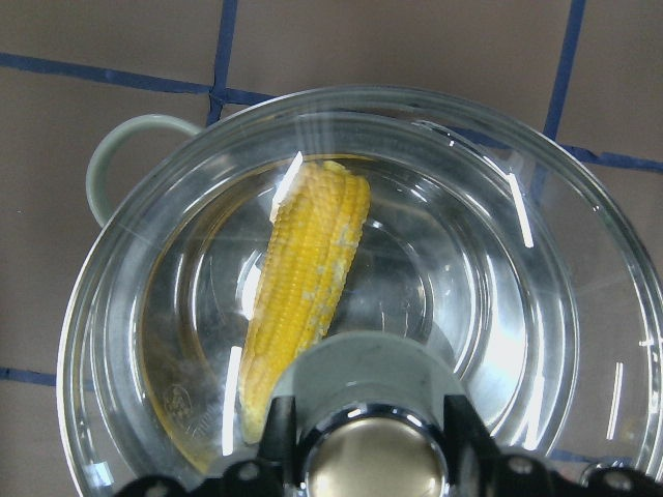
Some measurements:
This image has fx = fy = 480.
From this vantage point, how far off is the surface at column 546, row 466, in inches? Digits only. 4.4
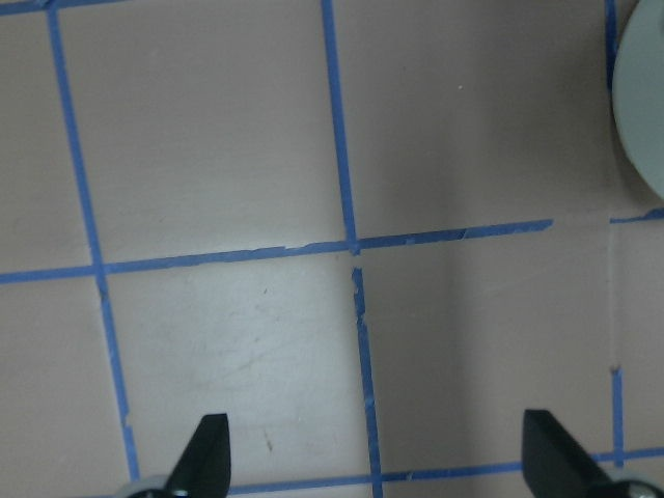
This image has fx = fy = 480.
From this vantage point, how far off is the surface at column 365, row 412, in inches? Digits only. 19.7
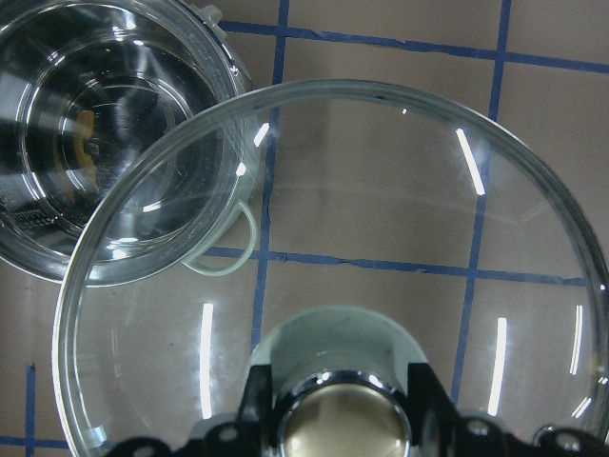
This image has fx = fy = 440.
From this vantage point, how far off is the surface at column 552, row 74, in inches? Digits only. 18.9
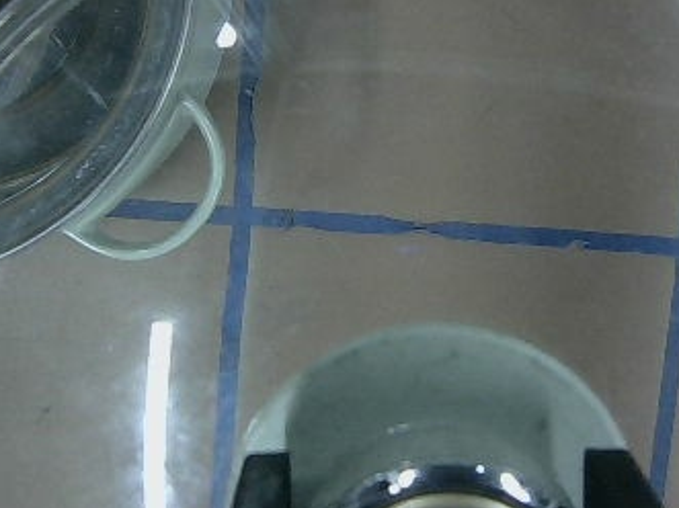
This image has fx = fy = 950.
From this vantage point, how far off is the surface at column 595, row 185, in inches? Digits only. 19.6
